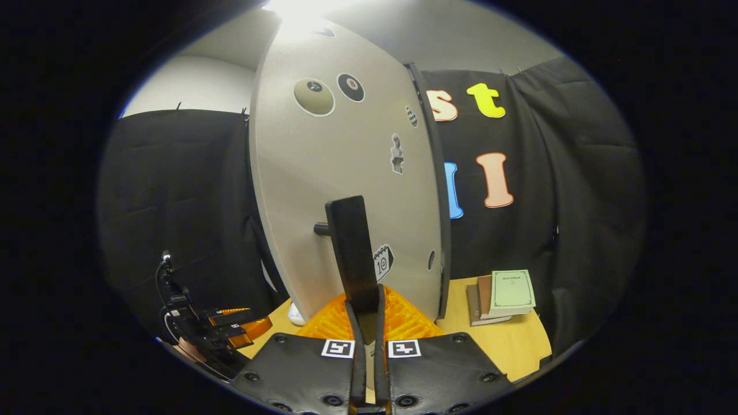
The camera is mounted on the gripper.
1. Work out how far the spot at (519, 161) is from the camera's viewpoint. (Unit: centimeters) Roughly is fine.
~68 cm.
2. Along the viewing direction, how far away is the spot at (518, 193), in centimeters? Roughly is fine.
~71 cm.
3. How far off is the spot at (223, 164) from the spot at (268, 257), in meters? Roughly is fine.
~0.73 m.
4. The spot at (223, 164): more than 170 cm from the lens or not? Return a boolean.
False
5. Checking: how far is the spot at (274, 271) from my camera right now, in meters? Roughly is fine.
~1.04 m.
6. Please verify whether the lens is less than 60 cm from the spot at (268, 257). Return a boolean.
False
